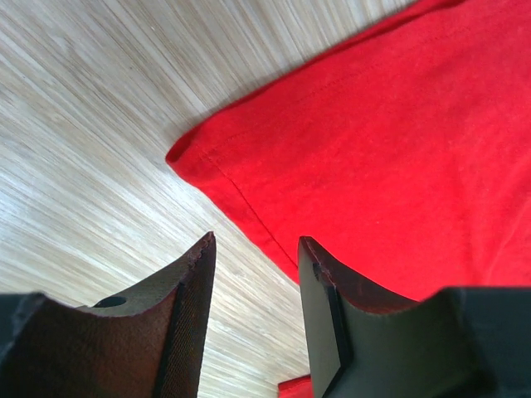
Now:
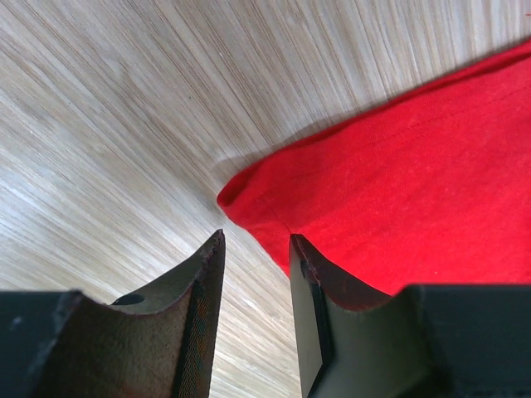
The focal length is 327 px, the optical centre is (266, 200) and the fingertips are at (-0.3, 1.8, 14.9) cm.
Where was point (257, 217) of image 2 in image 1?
[205, 175]
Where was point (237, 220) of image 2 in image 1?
[187, 178]
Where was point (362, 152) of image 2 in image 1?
[289, 110]
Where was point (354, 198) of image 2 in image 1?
[290, 153]
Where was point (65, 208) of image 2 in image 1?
[30, 177]
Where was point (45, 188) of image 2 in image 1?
[10, 159]
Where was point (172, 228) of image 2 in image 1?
[131, 191]
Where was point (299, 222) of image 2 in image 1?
[244, 178]
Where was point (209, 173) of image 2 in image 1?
[157, 137]
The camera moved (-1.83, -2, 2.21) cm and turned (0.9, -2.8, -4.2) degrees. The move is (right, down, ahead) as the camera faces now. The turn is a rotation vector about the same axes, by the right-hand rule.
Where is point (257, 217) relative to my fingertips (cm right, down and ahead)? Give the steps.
Match in image 1: (205, 175)
Lens distortion: small
Corrected for the turn = (205, 175) rotated by (-0.9, 2.8, 4.2) degrees = (223, 177)
Parallax in y = 177 - 217 = -40 px
Pixels from centre = 177 - 200 = -23 px
Depth = (focal length · move down - pixels from centre · move ahead) / parallax = (327 · (-2) - (-23) · 2.21) / (-40) = (-654 - (-50.83)) / (-40) = -603.17 / (-40) = 15.1 cm
Right of the camera = (x - centre x) · depth / focal length = (257 - 266) · 15.1 / 327 = -0.4 cm
Down from the camera = (y - centre y) · depth / focal length = (217 - 200) · 15.1 / 327 = 0.8 cm
Offset = (right, down, depth) - fingertips = (-0.4, 0.8, 15.1) - (-0.3, 1.8, 14.9) = (-0.1, -1.0, 0.2) cm
Between the fingers? maybe
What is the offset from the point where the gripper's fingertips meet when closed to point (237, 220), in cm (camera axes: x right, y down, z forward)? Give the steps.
Match in image 1: (187, 178)
Lens distortion: small
Corrected for the turn = (187, 178) rotated by (-0.9, 2.8, 4.2) degrees = (205, 178)
Parallax in y = 178 - 220 = -42 px
Pixels from centre = 178 - 200 = -22 px
Depth = (focal length · move down - pixels from centre · move ahead) / parallax = (327 · (-2) - (-22) · 2.21) / (-42) = (-654 - (-48.62)) / (-42) = -605.38 / (-42) = 14.4 cm
Right of the camera = (x - centre x) · depth / focal length = (237 - 266) · 14.4 / 327 = -1.3 cm
Down from the camera = (y - centre y) · depth / focal length = (220 - 200) · 14.4 / 327 = 0.9 cm
Offset = (right, down, depth) - fingertips = (-1.3, 0.9, 14.4) - (-0.3, 1.8, 14.9) = (-1.0, -0.9, -0.5) cm
Between the fingers? maybe
